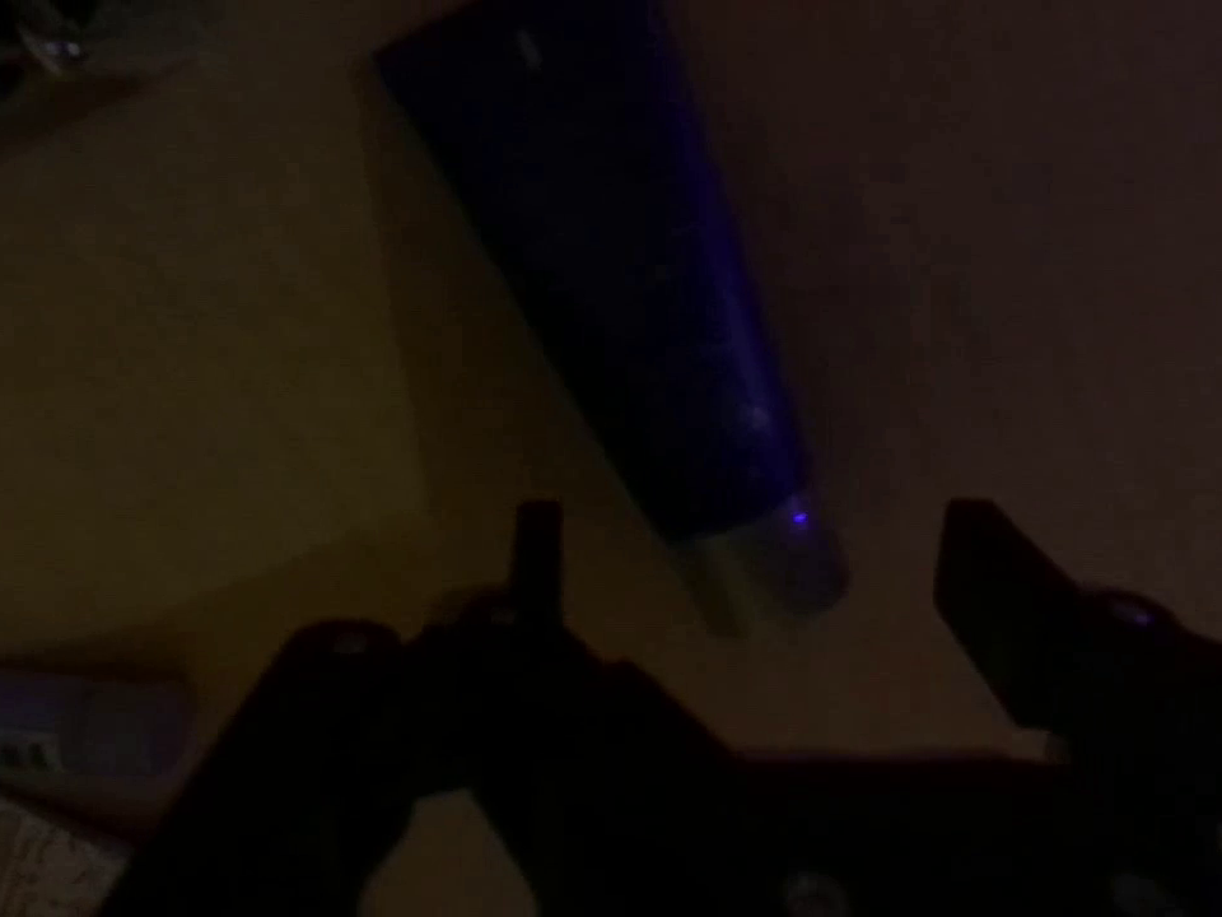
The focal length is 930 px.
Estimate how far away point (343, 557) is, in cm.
19.1
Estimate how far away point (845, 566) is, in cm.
19.1
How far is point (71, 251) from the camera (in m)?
0.17
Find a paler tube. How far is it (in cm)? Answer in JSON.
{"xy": [64, 713], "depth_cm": 18.1}
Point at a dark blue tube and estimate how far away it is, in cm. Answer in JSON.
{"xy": [621, 268], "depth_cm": 15.0}
